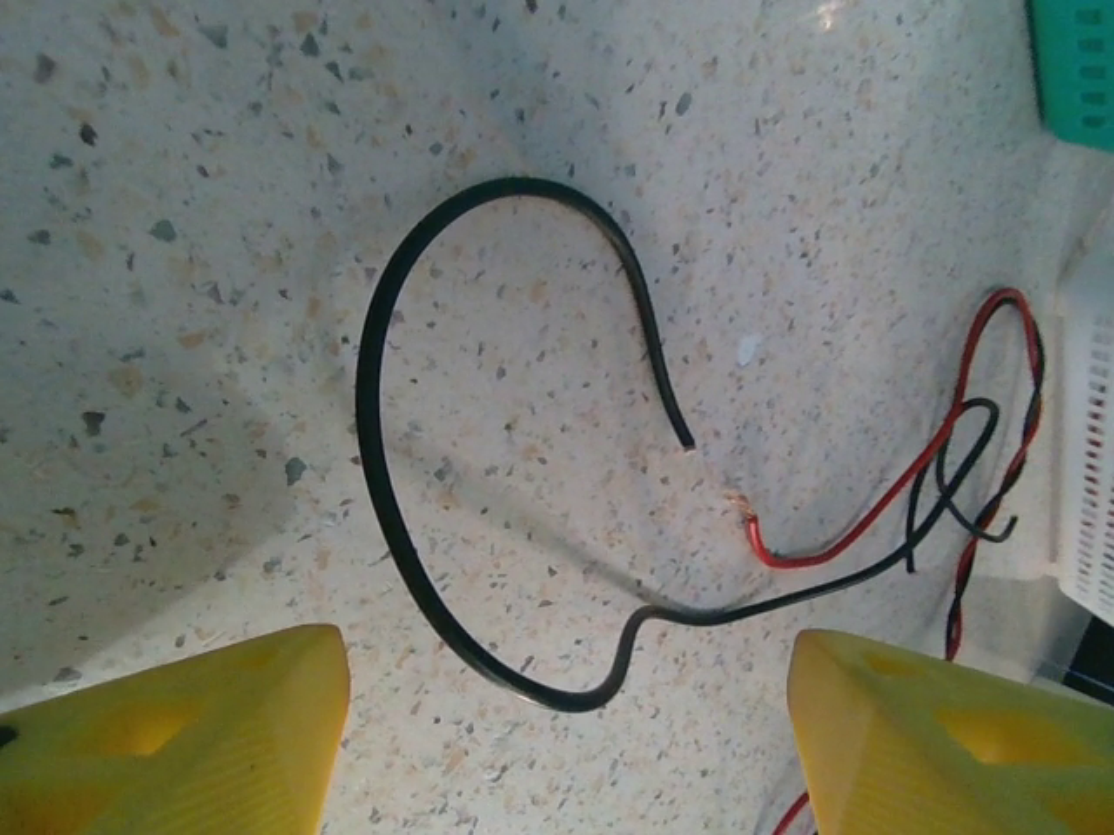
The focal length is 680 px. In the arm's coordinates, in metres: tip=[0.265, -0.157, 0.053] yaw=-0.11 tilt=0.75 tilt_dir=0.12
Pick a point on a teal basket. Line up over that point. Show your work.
Teal basket: pixel (1073, 30)
Where the gripper would land: (438, 571)
Error right in the image ~ 0.241 m
Error up in the image ~ 0.113 m
Image right, in the arm's axes = (cos(yaw), sin(yaw)) = (cos(-0.11), sin(-0.11)) = (0.994, -0.110)
Image up, in the arm's axes = (-sin(yaw), cos(yaw)) = (0.110, 0.994)
Move = error right * image right + error up * image up = 0.241 * (0.994, -0.110) + 0.113 * (0.110, 0.994) = (0.252, 0.086) m
Target = tip + move = (0.265, -0.157) + (0.252, 0.086) = (0.517, -0.071) m
Distance to move = sqrt(0.252**2 + 0.086**2) = 0.266 m
Lined up already (within 0.02 m)? 0.266 >= 0.02, so no
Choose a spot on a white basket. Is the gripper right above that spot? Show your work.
White basket: pixel (1088, 291)
Where the gripper would land: (438, 571)
Error right in the image ~ 0.342 m
Error up in the image ~ 0.020 m
Image right, in the arm's axes = (cos(yaw), sin(yaw)) = (cos(-0.11), sin(-0.11)) = (0.994, -0.110)
Image up, in the arm's axes = (-sin(yaw), cos(yaw)) = (0.110, 0.994)
Move = error right * image right + error up * image up = 0.342 * (0.994, -0.110) + 0.020 * (0.110, 0.994) = (0.342, -0.018) m
Target = tip + move = (0.265, -0.157) + (0.342, -0.018) = (0.607, -0.175) m
Distance to move = sqrt(0.342**2 + (-0.018)**2) = 0.342 m
Lined up (within 0.02 m)? 0.342 >= 0.02, so no
